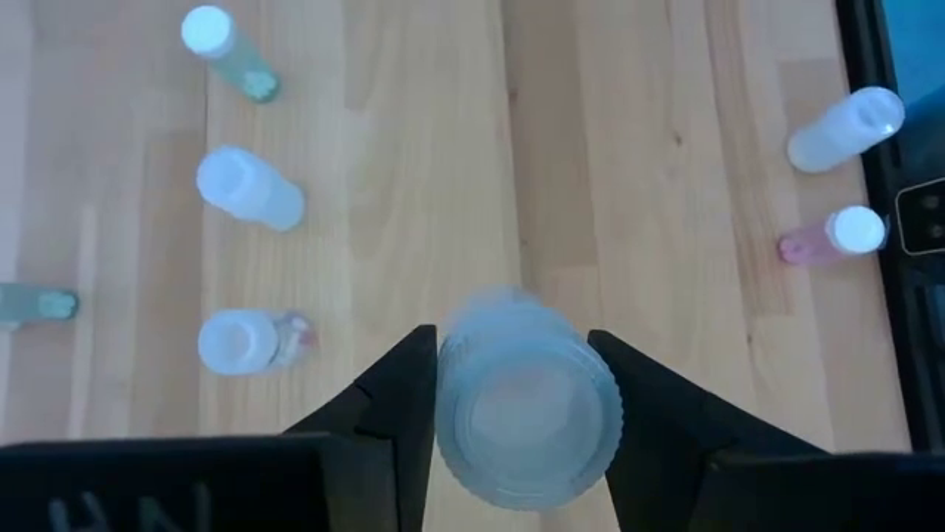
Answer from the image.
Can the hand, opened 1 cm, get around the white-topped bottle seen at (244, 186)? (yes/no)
no
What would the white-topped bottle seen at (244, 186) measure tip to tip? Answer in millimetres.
approx. 64 mm
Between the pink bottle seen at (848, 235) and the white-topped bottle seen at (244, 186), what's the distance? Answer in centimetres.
approx. 32.5 cm
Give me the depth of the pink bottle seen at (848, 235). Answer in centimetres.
approx. 26.2 cm
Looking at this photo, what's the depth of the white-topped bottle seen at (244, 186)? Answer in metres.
approx. 0.240 m
